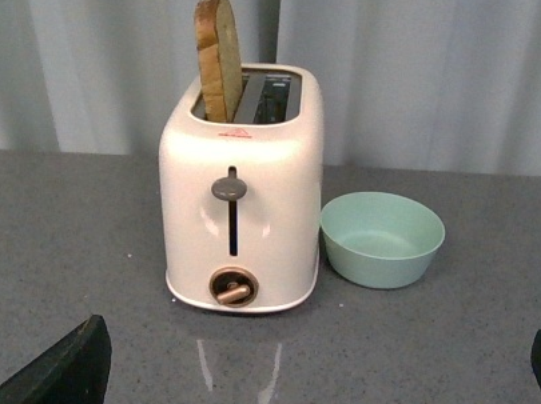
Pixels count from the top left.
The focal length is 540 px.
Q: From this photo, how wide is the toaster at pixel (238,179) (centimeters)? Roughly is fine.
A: 12 cm.
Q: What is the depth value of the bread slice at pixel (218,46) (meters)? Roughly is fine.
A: 0.42 m.
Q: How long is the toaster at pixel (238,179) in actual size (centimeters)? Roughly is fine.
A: 19 cm.
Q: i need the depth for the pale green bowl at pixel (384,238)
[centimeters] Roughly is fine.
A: 57 cm.
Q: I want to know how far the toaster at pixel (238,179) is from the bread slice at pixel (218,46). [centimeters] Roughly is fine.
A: 12 cm.
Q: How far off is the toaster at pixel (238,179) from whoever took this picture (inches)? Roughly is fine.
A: 15 in.
